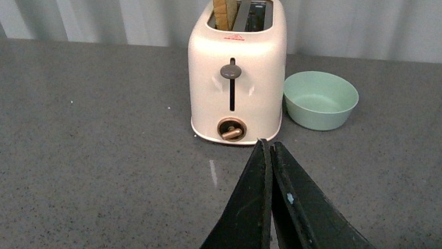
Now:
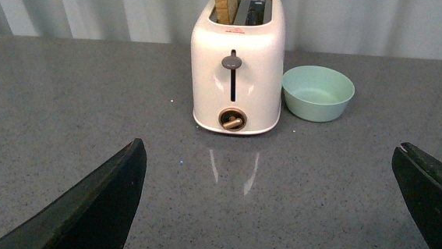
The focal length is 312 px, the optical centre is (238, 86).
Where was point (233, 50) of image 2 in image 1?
[232, 58]
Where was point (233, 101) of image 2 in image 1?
[232, 110]
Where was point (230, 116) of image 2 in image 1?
[229, 126]
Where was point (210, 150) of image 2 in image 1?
[209, 161]
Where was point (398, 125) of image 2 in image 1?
[404, 133]
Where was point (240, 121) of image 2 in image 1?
[239, 131]
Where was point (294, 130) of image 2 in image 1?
[295, 140]
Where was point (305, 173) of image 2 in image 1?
hidden
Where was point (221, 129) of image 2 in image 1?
[219, 139]
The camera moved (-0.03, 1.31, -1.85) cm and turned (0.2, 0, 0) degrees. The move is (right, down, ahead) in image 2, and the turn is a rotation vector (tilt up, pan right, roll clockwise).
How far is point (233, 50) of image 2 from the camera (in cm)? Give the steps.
Same point in image 1: (232, 58)
Lens distortion: small
Corrected for the turn = (232, 58) rotated by (-0.2, 0, 0) degrees = (232, 59)
Parallax in y = 59 - 50 = 9 px, too small to triangulate
Depth ≈ 37.7 cm
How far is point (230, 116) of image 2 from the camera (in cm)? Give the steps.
Same point in image 1: (229, 126)
Lens distortion: small
Corrected for the turn = (229, 126) rotated by (-0.2, 0, 0) degrees = (229, 127)
Parallax in y = 127 - 116 = 11 px
Pixels from centre = 127 - 86 = 41 px
Depth = (focal length · move down - pixels from centre · move ahead) / parallax = (312 · 1.31 - 41 · (-1.85)) / 11 = (408.72 - (-75.85)) / 11 = 484.57 / 11 = 44.1 cm
